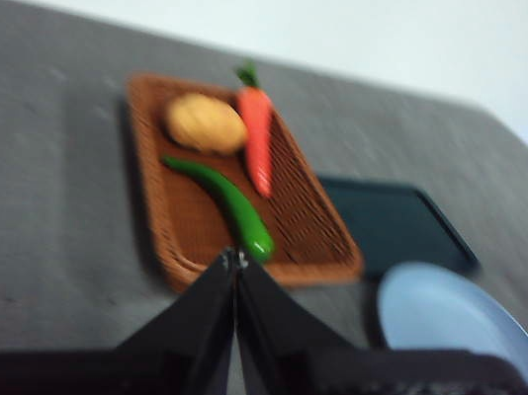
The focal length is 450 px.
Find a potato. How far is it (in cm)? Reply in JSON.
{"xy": [204, 123], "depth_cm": 49.7}
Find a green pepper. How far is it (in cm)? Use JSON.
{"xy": [254, 237], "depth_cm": 41.3}
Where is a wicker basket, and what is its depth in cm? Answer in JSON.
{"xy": [316, 249], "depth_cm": 44.3}
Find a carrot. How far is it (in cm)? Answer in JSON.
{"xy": [254, 106], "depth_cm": 54.1}
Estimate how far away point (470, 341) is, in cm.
48.1
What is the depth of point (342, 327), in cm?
43.1
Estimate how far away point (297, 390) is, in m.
0.061
